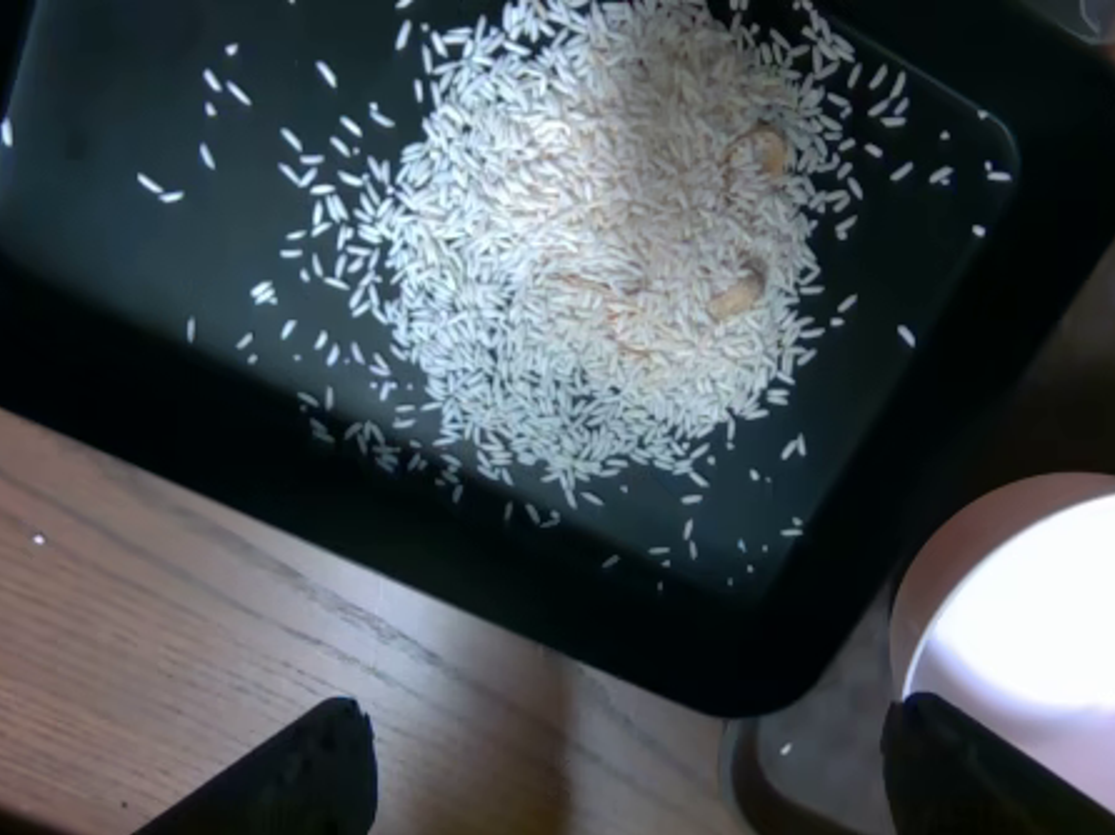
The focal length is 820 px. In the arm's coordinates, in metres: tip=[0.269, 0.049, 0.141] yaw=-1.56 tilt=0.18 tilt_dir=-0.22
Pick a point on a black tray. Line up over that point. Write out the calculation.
Black tray: pixel (26, 288)
Where the gripper would land: (600, 423)
Error right in the picture ≈ -0.161 m
Error up in the picture ≈ 0.037 m
Picture right, in the arm's axes = (cos(yaw), sin(yaw)) = (cos(-1.56), sin(-1.56)) = (0.011, -1.000)
Picture up, in the arm's axes = (-sin(yaw), cos(yaw)) = (1.000, 0.011)
Move = error right × picture right + error up × picture up = -0.161 × (0.011, -1.000) + 0.037 × (1.000, 0.011) = (0.035, 0.161) m
Target = tip + move = (0.269, 0.049) + (0.035, 0.161) = (0.304, 0.210) m
Distance to move = √(0.035² + 0.161²) = 0.165 m
Lined up to begin with (within 0.02 m)? 0.165 ≥ 0.02, so no
